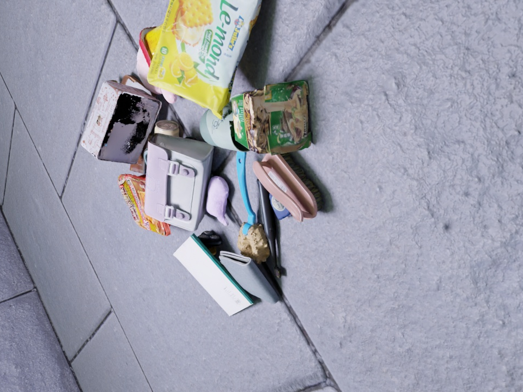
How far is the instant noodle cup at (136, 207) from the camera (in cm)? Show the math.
Edge pixels: (126, 173), (157, 233)
Actual size across the view ≈ 17.7 cm
Size in the image = √((157 - 126)² + (233 - 173)²) = 68 px
Focal length ≈ 500 px
Depth = focal length · actual size / size in the image = 500 · 17.7 / 68 = 130.1 cm
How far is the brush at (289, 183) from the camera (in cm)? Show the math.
Edge pixels: (256, 161), (313, 218)
Actual size across the view ≈ 14.5 cm
Size in the image = √((313 - 256)² + (218 - 161)²) = 81 px
Depth = focal length · actual size / size in the image = 500 · 14.5 / 81 = 89.5 cm
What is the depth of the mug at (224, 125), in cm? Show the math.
Edge pixels: (229, 102), (246, 151)
Actual size across the view ≈ 10.2 cm
Size in the image = √((246 - 229)² + (151 - 102)²) = 52 px
Depth = focal length · actual size / size in the image = 500 · 10.2 / 52 = 98.1 cm
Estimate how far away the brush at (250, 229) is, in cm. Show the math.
Edge pixels: (236, 152), (263, 262)
Actual size across the view ≈ 23.2 cm
Size in the image = √((263 - 236)² + (262 - 152)²) = 113 px
Depth = focal length · actual size / size in the image = 500 · 23.2 / 113 = 102.7 cm
